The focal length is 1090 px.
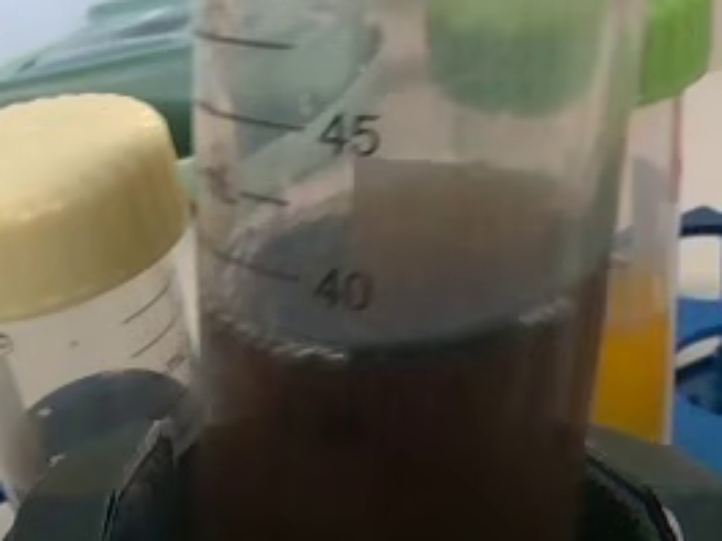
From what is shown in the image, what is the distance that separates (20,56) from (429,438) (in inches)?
18.42

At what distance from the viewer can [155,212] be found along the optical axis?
0.384ft

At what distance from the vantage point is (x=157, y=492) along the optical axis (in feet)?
0.314

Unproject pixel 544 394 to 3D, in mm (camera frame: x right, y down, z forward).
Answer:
(12, 9, 75)

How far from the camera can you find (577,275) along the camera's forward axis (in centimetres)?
7.7

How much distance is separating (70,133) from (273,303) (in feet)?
0.206

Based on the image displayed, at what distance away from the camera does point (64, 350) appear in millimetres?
118

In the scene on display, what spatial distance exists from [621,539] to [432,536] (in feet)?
0.065

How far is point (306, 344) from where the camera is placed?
68mm

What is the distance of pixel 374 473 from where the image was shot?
69mm

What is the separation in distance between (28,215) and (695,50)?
81 millimetres

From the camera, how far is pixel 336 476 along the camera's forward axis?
7.0 centimetres

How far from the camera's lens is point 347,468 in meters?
0.069

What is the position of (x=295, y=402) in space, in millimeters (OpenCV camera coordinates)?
(-4, 9, 70)
